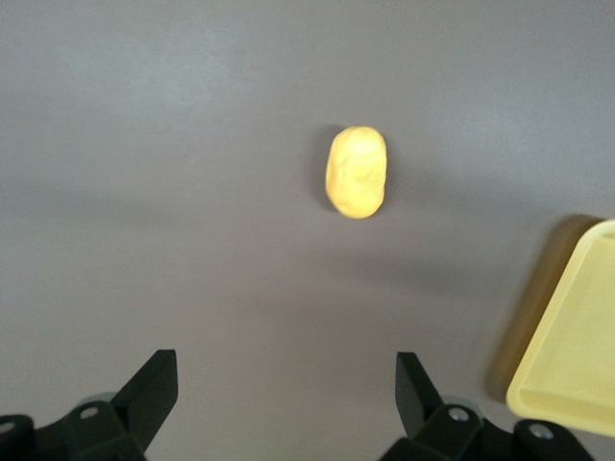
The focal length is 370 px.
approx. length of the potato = 0.090 metres
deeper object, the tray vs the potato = the tray
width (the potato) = 0.060 metres
